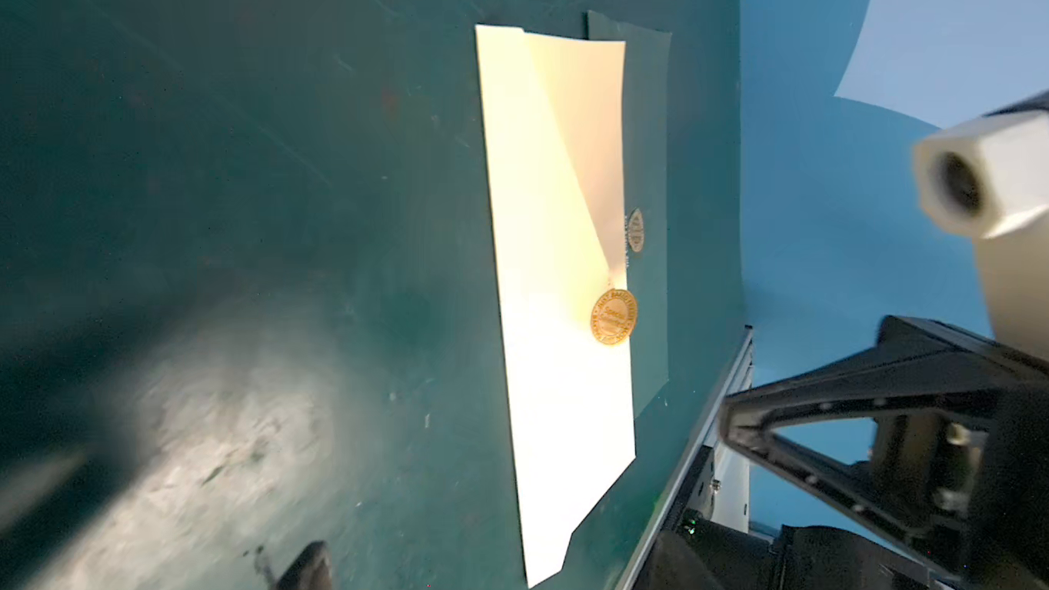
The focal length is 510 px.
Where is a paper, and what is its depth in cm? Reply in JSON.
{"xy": [547, 80], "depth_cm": 21.4}
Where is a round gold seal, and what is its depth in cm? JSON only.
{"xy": [614, 314], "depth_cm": 23.7}
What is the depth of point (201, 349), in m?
0.11
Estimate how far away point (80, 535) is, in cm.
9.5
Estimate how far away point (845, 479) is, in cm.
19.1
